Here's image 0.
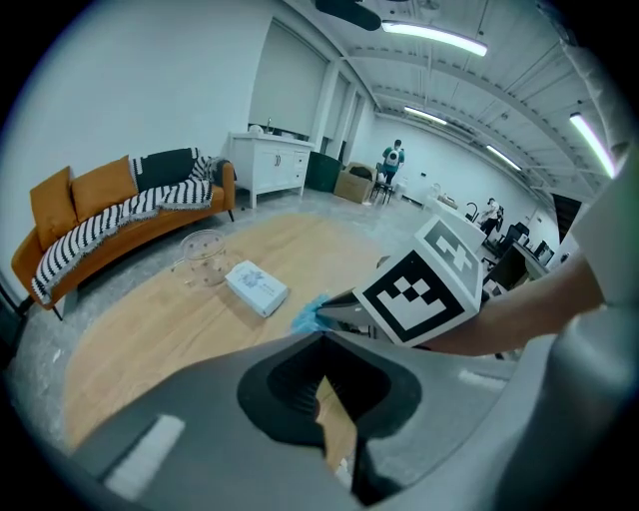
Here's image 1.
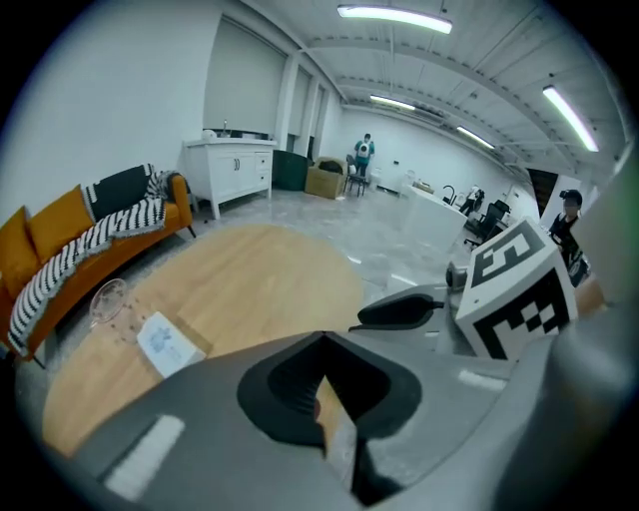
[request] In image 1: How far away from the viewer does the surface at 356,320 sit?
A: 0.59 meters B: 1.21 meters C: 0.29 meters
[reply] C
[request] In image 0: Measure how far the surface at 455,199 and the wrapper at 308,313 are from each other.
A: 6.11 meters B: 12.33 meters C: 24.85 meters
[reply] A
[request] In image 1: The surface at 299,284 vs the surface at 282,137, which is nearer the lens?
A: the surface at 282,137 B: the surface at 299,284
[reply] B
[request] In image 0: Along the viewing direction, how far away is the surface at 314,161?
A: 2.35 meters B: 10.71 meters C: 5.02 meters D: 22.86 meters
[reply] A
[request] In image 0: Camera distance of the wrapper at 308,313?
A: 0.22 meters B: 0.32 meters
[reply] A
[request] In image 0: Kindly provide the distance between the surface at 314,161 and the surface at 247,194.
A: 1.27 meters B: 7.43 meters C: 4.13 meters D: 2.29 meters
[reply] A
